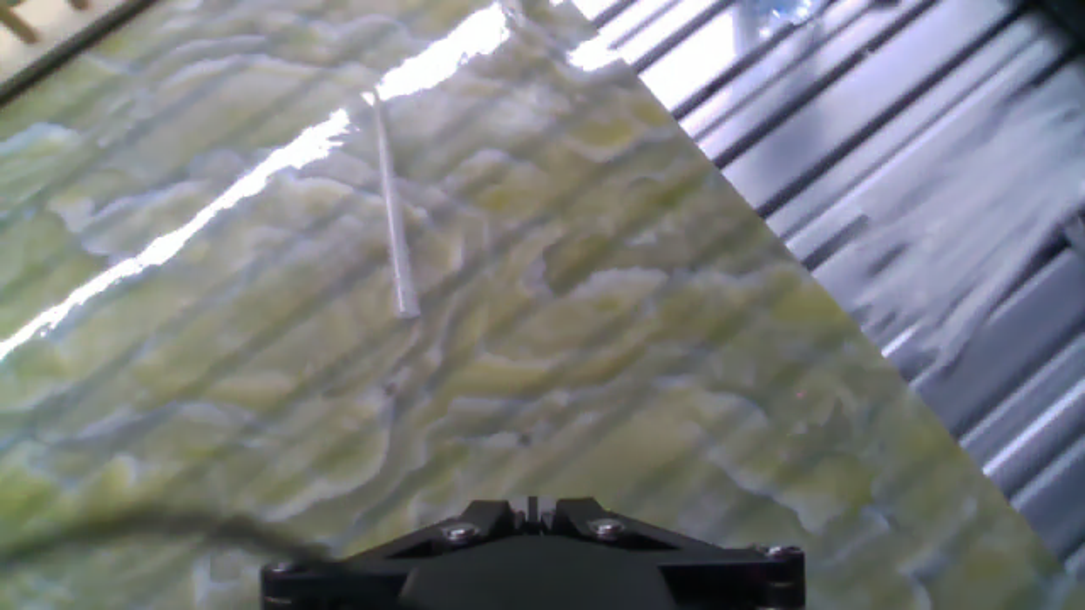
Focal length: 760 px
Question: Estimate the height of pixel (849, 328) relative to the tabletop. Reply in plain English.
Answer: Measured up from the tabletop, pixel (849, 328) is at 0.0 cm.

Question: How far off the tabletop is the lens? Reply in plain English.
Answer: The lens's height over the tabletop is 42.6 cm.

